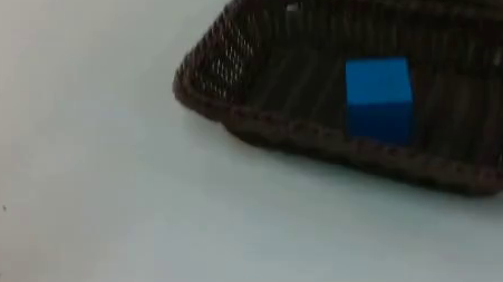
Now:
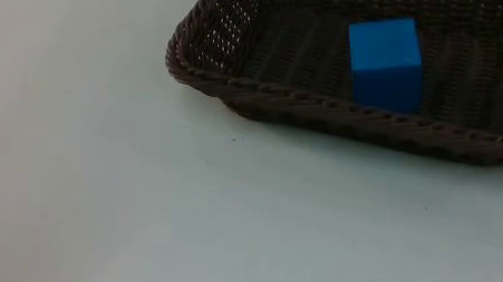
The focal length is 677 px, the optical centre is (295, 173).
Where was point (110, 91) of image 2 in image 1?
[118, 115]
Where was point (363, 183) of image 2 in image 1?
[354, 209]
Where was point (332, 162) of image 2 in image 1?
[326, 188]
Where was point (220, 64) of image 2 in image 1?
[223, 92]
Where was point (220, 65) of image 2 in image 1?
[223, 93]
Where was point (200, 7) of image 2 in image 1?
[206, 39]
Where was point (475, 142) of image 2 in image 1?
[460, 173]
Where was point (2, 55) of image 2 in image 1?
[15, 77]
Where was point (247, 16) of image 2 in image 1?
[250, 49]
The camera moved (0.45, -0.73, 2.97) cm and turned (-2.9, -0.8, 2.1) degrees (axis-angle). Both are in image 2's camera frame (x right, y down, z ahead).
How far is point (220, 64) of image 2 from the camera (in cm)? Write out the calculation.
In image 1: (223, 92)
Lens distortion: small
Corrected for the turn = (223, 92) rotated by (2.9, 0.8, -2.1) degrees = (228, 60)
Disparity in x = 228 − 220 = 8 px, too small to triangulate
Depth ≈ 55.2 cm
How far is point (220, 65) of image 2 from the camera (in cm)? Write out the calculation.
In image 1: (223, 93)
Lens distortion: small
Corrected for the turn = (223, 93) rotated by (2.9, 0.8, -2.1) degrees = (229, 61)
Disparity in x = 229 − 220 = 9 px, too small to triangulate
Depth ≈ 55.2 cm
